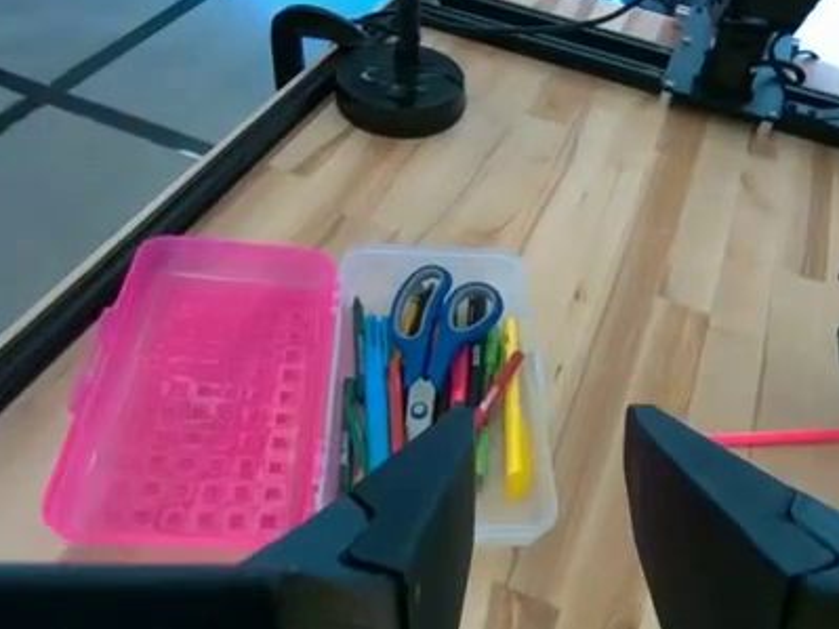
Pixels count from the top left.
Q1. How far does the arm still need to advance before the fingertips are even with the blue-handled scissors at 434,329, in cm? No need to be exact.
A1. That'd be 34 cm.

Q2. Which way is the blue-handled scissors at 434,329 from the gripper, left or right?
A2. Pretty sure it's left.

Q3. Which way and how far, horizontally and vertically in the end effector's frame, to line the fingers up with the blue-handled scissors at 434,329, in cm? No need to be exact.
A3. Go 5 cm to the left and 11 cm down.

